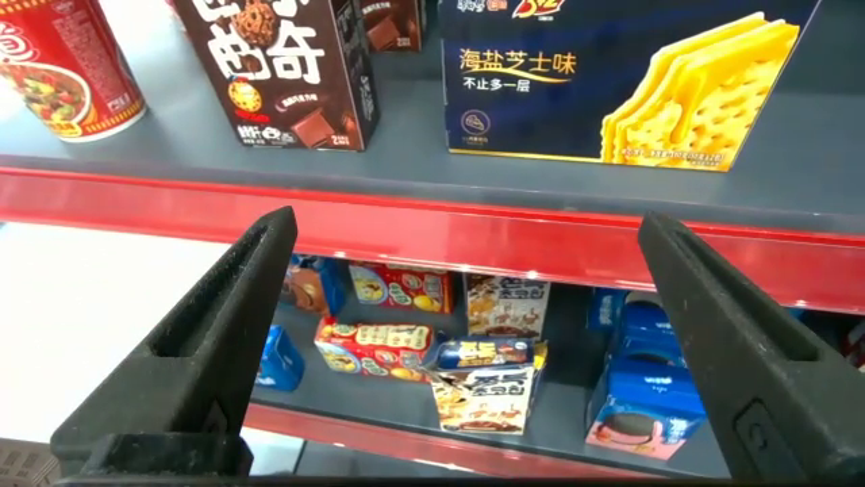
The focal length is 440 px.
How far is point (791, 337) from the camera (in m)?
0.080
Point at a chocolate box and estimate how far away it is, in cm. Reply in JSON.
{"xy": [395, 22], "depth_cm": 34.9}
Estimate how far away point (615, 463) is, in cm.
50.2
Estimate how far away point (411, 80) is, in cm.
33.7
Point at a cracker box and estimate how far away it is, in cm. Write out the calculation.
Location: (616, 81)
Opposite edges: (446, 85), (772, 85)
Size in pixels = 772 - 446 = 326 px
True size ~ 15.5 cm
Distance from the camera = focal length * true size / size in pixels = 440 * 15.5 / 326 = 20.9 cm
